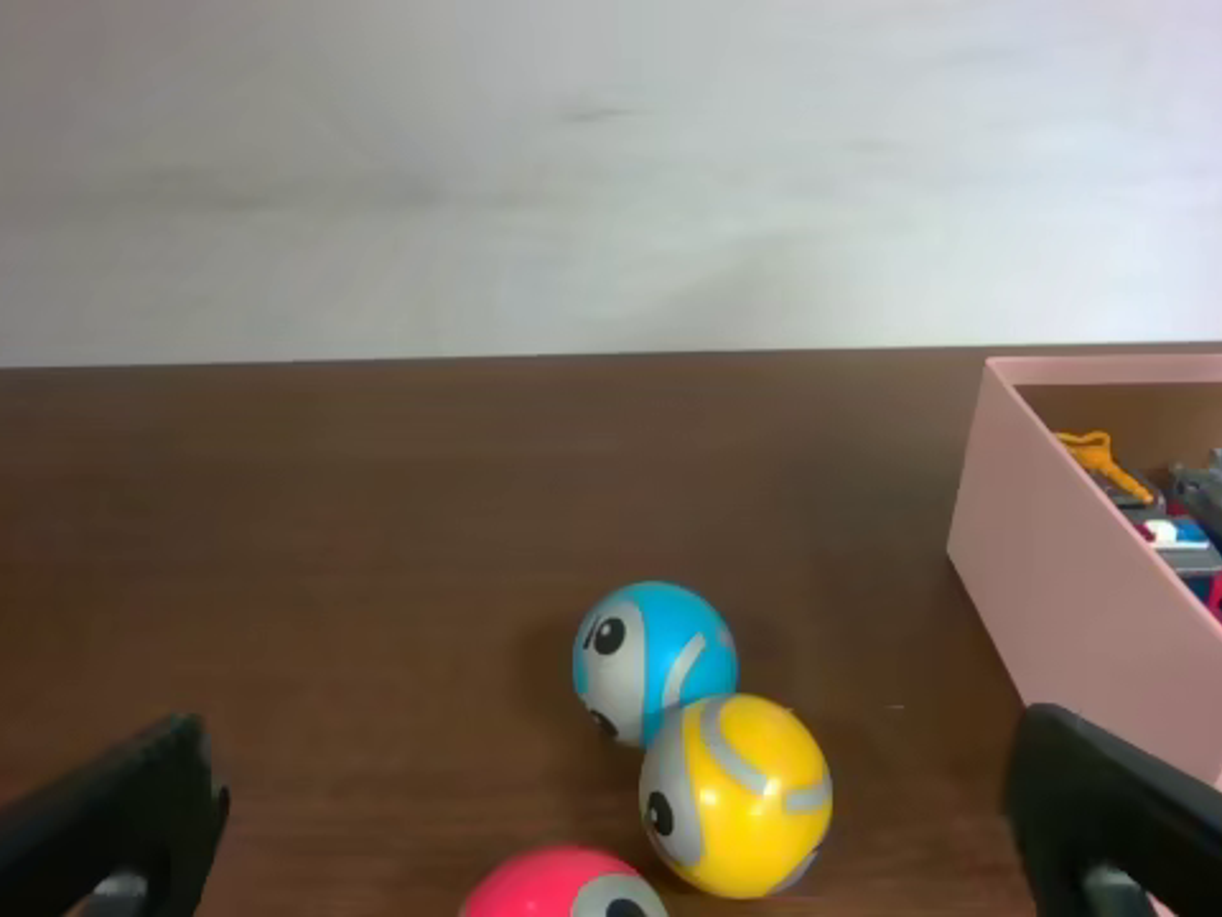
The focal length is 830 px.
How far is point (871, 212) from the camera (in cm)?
57.7
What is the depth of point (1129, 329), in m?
0.618
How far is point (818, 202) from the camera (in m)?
0.574
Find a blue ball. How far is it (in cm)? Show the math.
Location: (655, 653)
Opposite edges: (582, 697), (720, 614)
Size in pixels = √((720 − 582)² + (697 − 614)²) = 161 px
Real size ≈ 5.6 cm
Depth = focal length × real size / size in pixels = 830 × 5.6 / 161 = 28.9 cm
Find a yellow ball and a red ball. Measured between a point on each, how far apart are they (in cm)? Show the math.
Yellow ball: at (734, 773), depth ≈ 23.2 cm
Red ball: at (558, 880), depth ≈ 20.4 cm
Difference in the image plane ≈ 5.0 cm
Depth difference = 23.2 − 20.4 = 2.8 cm
Distance = √(difference in the image plane² + depth difference²) = √(5.0² + 2.8²) = 5.7 cm
